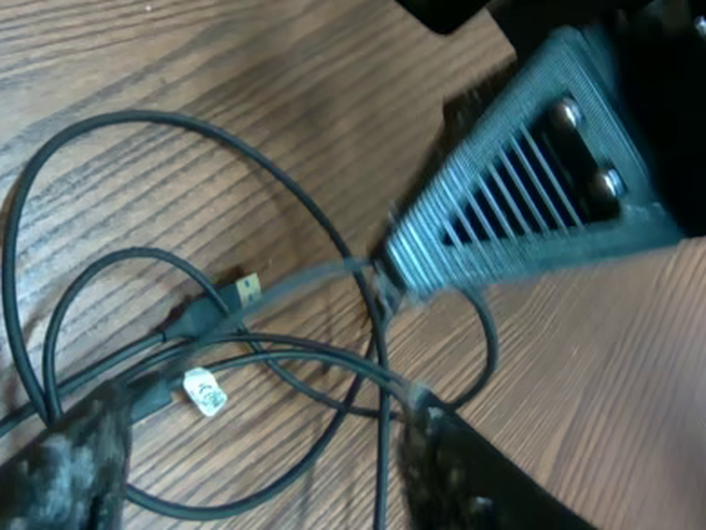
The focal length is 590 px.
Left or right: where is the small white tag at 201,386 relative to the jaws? Left, judging by the image.
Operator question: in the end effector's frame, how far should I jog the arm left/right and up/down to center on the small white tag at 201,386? Shift 2.6 centimeters left and 8.6 centimeters down.
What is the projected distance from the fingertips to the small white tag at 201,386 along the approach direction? Estimated 9.8 centimeters.
